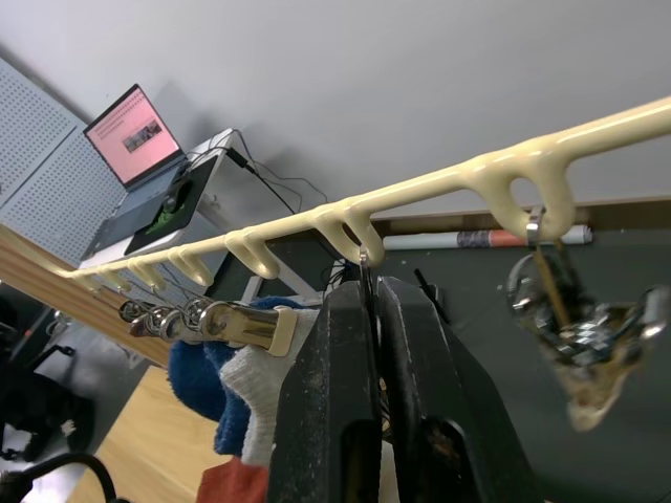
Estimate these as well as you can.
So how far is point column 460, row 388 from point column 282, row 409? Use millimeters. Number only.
28

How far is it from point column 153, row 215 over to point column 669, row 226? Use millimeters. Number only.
1274

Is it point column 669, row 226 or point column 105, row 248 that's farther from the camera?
point column 105, row 248

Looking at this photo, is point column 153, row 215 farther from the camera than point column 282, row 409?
Yes.

